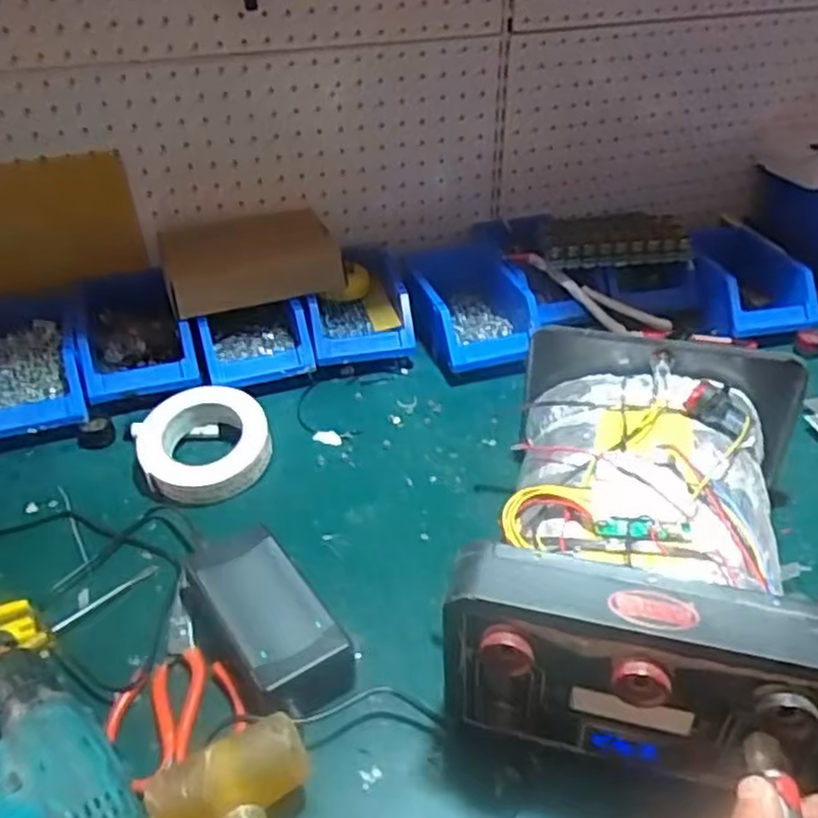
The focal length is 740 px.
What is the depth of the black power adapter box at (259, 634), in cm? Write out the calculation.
Opposite edges: (201, 545), (323, 708)
Real size ≈ 15.4 cm
Size in the image = √((323 - 201)² + (708 - 545)²) = 204 px
Depth = focal length · real size / size in the image = 740 · 15.4 / 204 = 55.9 cm
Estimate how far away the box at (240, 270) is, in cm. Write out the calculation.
Opposite edges: (164, 279), (339, 247)
Real size ≈ 20.0 cm
Size in the image = √((339 - 164)² + (279 - 247)²) = 178 px
Depth = focal length · real size / size in the image = 740 · 20.0 / 178 = 83.1 cm
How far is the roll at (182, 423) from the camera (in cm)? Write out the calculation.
Opposite edges: (134, 445), (272, 445)
Real size ≈ 13.2 cm
Size in the image = 272 - 134 = 138 px
Depth = focal length · real size / size in the image = 740 · 13.2 / 138 = 70.8 cm
